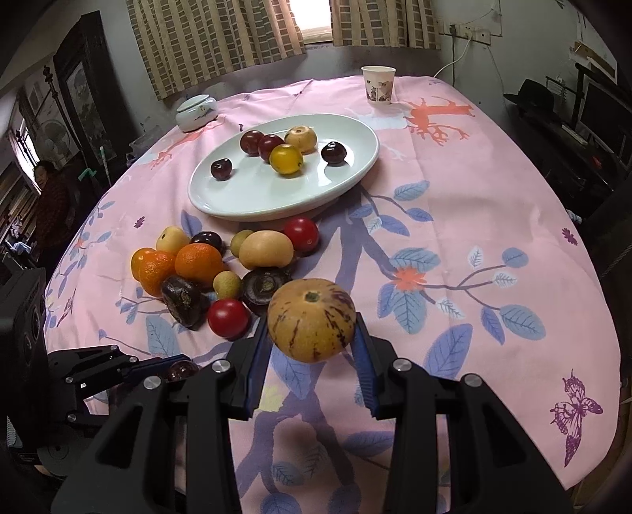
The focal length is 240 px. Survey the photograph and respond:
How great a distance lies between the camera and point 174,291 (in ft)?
0.566

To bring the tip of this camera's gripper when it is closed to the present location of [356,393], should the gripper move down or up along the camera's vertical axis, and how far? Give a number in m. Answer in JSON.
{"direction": "down", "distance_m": 0.050}

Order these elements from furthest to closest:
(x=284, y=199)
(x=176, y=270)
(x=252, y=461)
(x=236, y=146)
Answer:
(x=236, y=146) → (x=284, y=199) → (x=176, y=270) → (x=252, y=461)

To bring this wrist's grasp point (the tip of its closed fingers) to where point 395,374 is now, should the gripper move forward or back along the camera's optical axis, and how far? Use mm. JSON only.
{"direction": "back", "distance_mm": 58}

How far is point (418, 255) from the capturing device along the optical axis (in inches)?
7.54

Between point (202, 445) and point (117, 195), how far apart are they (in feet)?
1.995

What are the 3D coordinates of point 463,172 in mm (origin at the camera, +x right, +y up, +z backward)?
(182, 104, -239)

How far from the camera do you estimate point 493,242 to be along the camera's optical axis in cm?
17.8

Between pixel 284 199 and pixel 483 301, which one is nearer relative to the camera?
pixel 483 301

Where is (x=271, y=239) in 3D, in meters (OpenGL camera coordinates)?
(-0.032, 0.015, -0.187)

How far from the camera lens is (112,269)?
26.5 cm

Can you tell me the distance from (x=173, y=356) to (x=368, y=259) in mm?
180

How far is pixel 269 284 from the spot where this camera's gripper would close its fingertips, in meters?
0.066

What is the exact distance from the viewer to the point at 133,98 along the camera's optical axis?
1.045m

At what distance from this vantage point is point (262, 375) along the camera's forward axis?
8.6cm

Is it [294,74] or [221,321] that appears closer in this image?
[221,321]

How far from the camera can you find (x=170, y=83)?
36.84 inches

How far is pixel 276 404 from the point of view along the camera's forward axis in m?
0.141

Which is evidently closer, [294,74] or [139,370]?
[139,370]

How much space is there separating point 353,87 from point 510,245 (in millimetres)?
566

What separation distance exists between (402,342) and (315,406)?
2.82 inches

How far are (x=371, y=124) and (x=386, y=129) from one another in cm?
3.4

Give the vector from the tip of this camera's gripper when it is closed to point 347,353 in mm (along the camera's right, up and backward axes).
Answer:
(23, -28, -28)

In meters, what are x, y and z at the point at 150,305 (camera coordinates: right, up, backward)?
(-0.172, -0.049, -0.213)

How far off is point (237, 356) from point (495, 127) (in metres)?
0.519

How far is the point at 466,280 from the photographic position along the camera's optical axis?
0.538ft

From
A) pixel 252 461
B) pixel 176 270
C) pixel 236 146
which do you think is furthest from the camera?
pixel 236 146
